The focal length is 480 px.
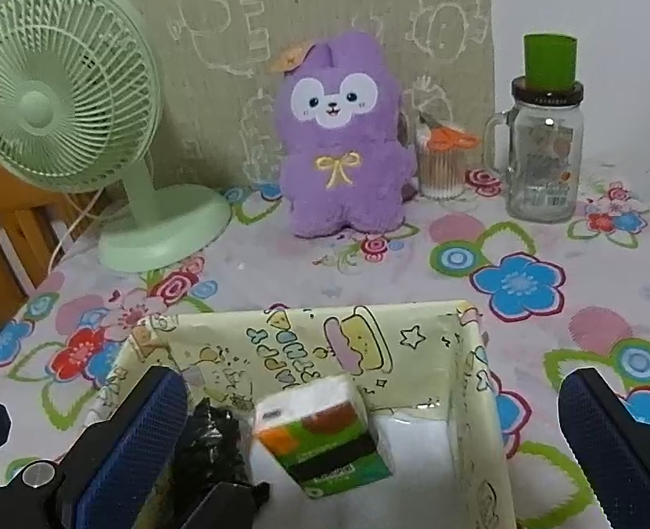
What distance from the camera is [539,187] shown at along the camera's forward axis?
1.433 feet

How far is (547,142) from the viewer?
1.349 feet

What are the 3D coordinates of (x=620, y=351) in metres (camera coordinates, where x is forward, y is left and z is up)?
(0.312, -0.222, -0.070)

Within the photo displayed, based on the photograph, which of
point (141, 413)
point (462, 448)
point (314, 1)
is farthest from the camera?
point (314, 1)

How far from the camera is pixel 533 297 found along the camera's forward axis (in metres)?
0.379

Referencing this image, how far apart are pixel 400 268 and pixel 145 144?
0.881 feet

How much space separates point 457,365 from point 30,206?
2.371 feet

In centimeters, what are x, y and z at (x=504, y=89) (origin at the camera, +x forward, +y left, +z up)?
(52.9, -21.5, 21.2)

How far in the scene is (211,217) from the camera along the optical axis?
0.557 metres

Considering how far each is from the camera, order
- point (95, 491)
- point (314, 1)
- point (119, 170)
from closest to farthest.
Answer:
point (95, 491), point (119, 170), point (314, 1)

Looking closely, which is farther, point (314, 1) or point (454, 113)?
point (454, 113)

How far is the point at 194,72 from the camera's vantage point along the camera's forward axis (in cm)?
56.6

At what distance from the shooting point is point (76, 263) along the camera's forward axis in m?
0.554

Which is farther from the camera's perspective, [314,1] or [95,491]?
[314,1]

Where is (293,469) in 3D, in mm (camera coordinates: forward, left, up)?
(246, 19, -112)

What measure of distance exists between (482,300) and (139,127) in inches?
13.50

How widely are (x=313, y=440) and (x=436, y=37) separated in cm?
46.5

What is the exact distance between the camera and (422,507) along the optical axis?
24.7cm

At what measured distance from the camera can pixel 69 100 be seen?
357 mm

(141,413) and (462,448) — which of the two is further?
(462,448)

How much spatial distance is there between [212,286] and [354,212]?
0.530ft

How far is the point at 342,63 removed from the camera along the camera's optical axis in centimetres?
49.2

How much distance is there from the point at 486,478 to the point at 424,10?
49.6 centimetres
